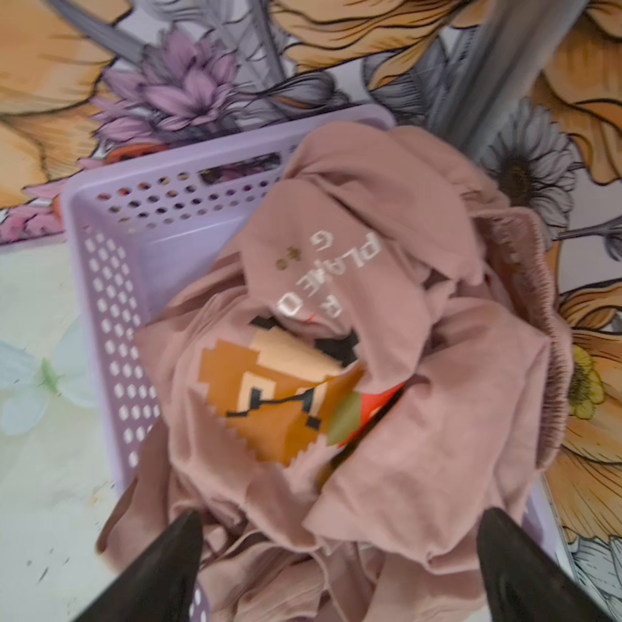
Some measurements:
- Say left or right: where is the gathered elastic waistband at (540, 301) relative to the gripper in the picture?
= right
- Does the straight-line distance between the gripper's fingertips and the T-shirt at (279, 398) exceed 9 inches?
= Nope.
- If the gripper travels 4 inches the way it's pointing, do its fingertips stop short of the point level with the gathered elastic waistband at (540, 301)?
= Yep.
- With the gathered elastic waistband at (540, 301) as the reference, is the T-shirt at (279, 398) down or up on screen?
= down
